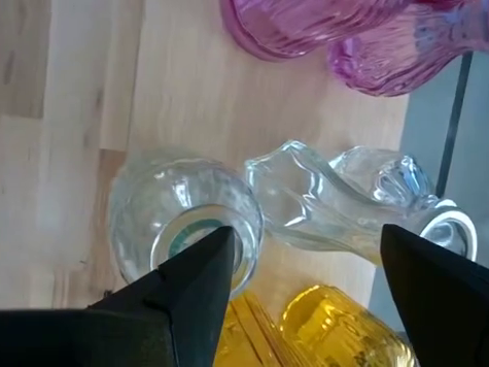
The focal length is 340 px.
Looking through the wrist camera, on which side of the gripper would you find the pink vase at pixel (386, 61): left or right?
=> right
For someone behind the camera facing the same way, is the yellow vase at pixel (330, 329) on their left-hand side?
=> no
